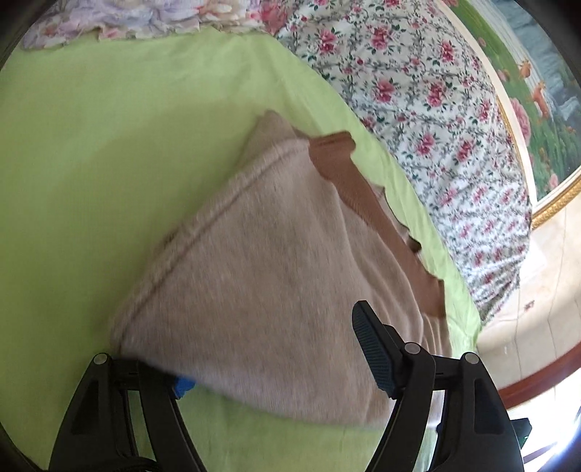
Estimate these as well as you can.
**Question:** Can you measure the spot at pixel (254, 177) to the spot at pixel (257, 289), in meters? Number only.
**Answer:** 0.070

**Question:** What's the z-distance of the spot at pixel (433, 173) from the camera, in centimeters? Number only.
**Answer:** 40.6

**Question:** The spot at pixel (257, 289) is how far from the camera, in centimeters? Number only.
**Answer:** 11.5

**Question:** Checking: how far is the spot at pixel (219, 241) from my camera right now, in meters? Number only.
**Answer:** 0.111

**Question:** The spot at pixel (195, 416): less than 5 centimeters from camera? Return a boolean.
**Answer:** false

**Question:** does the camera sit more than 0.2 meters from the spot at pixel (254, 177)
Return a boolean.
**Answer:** false

